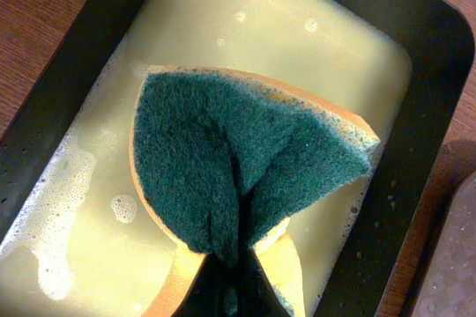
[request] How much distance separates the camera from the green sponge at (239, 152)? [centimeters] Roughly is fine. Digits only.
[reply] 9
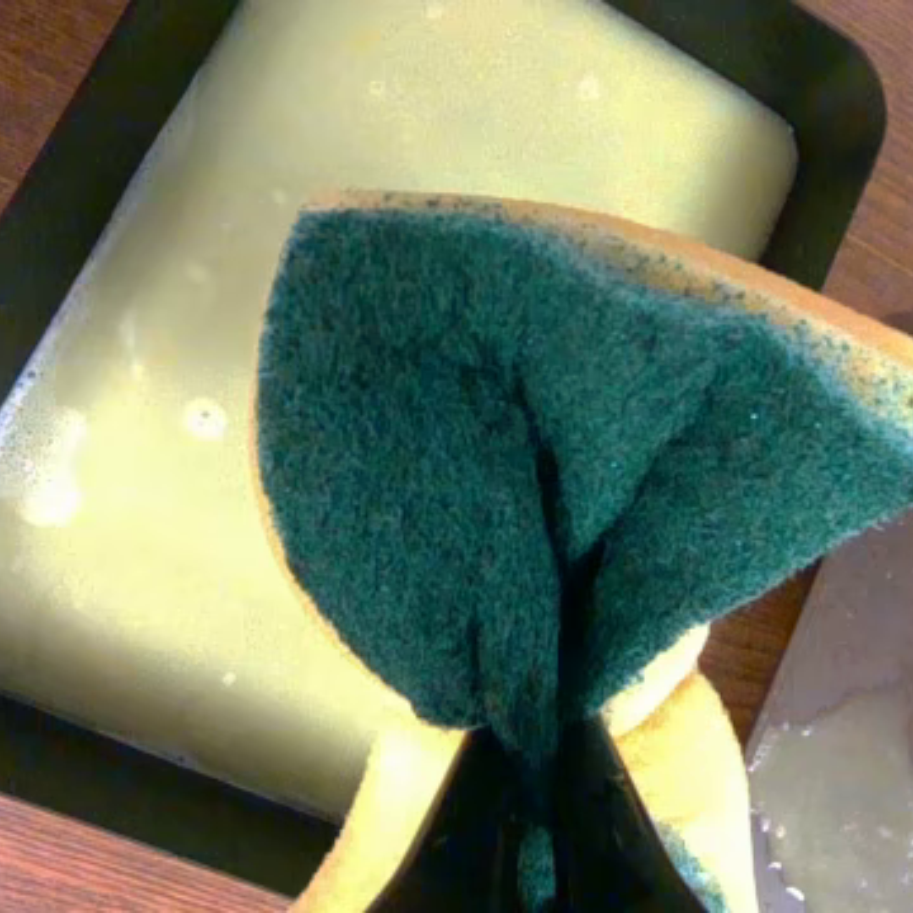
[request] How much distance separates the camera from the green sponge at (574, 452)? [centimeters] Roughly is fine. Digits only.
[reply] 9
